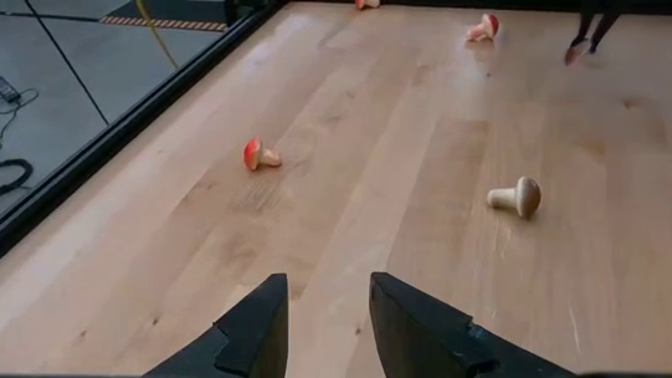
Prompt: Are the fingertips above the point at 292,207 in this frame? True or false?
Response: false

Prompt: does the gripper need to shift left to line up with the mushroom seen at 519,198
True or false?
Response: false

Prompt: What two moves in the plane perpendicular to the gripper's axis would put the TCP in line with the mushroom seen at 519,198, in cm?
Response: 15.7 cm right and 2.4 cm down

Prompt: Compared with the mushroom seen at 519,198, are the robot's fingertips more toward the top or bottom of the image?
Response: bottom

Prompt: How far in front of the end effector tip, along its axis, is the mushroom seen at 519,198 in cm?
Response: ~18.7 cm

